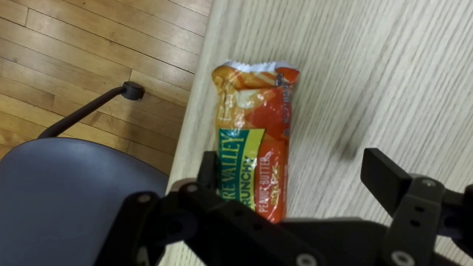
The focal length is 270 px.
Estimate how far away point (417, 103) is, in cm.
16.3
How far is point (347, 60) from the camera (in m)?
0.155
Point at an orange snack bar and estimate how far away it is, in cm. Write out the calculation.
Location: (255, 122)
Opposite edges: (217, 136), (289, 143)
Span in the image = sqrt((289 - 217)**2 + (143 - 136)**2) = 72 px
Physical span ~ 4.1 cm
Distance from the camera = focal length * physical span / span in the image = 270 * 4.1 / 72 = 15.4 cm
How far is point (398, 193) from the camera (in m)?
0.121
